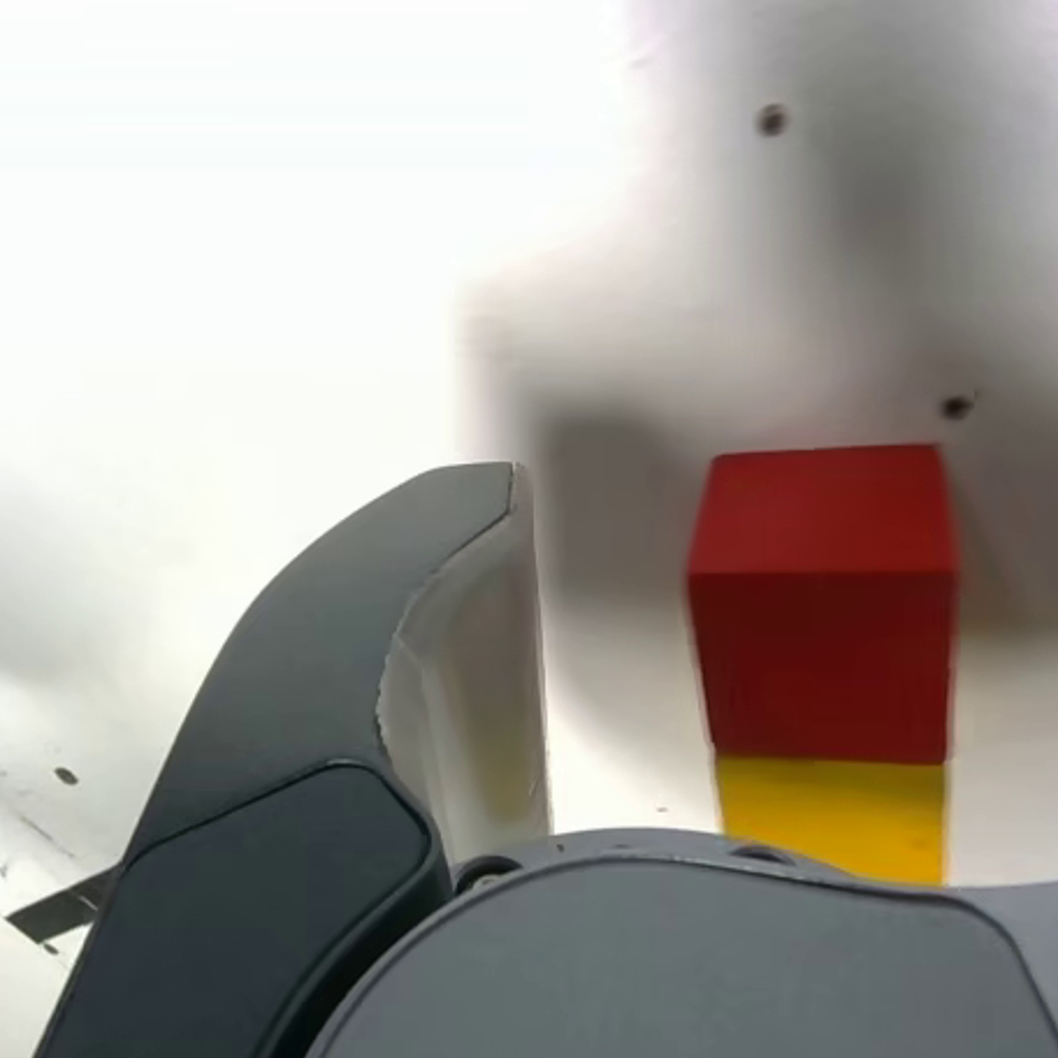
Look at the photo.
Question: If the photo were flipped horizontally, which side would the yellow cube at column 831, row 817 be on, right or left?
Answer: left

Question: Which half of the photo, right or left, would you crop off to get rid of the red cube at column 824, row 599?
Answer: right

